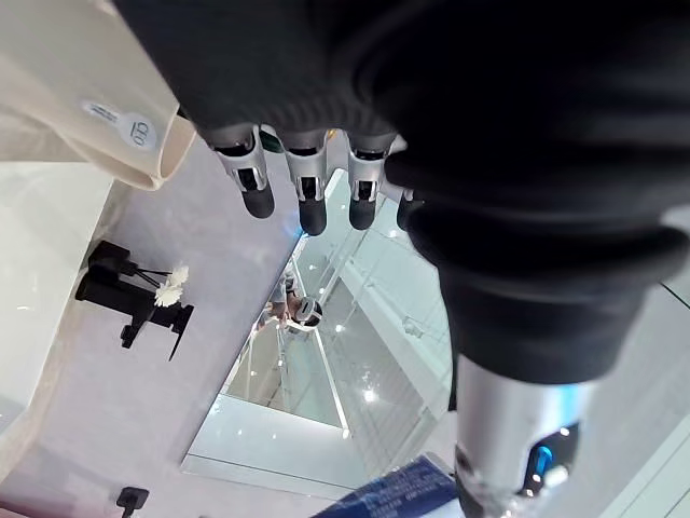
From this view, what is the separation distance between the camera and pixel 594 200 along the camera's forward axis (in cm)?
5.1

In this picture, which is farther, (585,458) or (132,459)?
(585,458)

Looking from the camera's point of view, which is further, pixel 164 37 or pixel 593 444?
pixel 593 444

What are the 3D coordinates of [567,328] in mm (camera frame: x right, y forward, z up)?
(51, 79, -14)

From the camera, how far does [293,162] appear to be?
158mm

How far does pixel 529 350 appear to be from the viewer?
0.278ft

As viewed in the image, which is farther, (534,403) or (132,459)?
(132,459)

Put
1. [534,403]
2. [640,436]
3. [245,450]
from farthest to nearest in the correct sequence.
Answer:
[640,436] → [245,450] → [534,403]

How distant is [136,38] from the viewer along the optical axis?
0.066 m

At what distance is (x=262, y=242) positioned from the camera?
0.653m

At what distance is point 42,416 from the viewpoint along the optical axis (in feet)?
2.073

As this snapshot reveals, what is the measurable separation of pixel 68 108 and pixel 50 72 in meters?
0.019

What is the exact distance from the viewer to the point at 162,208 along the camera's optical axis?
0.584 metres

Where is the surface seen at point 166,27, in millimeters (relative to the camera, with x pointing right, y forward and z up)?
(-37, 64, 48)

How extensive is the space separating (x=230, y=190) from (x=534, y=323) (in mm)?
616

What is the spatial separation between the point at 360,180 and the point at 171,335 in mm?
649

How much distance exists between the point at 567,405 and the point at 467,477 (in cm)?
6.0

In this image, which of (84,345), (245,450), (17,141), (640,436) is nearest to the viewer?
(17,141)

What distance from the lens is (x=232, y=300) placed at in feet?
2.208

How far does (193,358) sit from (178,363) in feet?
0.098

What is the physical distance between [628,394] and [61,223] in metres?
1.461

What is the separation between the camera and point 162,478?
75.3 centimetres

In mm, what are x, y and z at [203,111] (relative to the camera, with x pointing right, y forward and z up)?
(-42, 91, 43)
